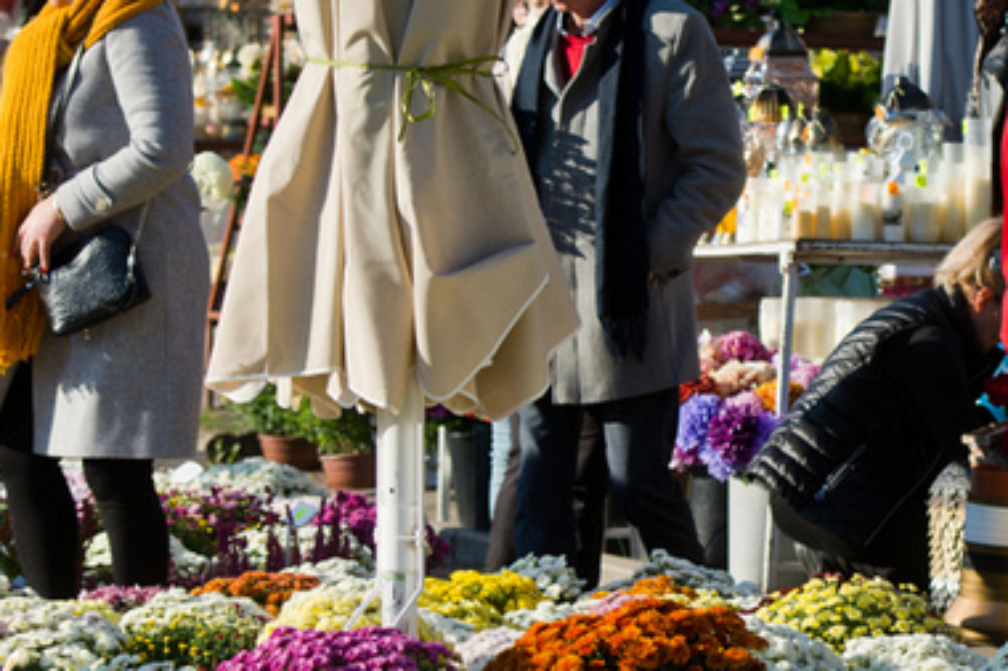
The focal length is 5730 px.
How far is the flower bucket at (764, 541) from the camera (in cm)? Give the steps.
Edges: (759, 485), (760, 590)
True size: about 29.1 cm
Size in the image = sqrt((760 - 759)^2 + (590 - 485)^2) = 105 px
Depth = focal length * true size / size in the image = 5730 * 29.1 / 105 = 1588.0 cm
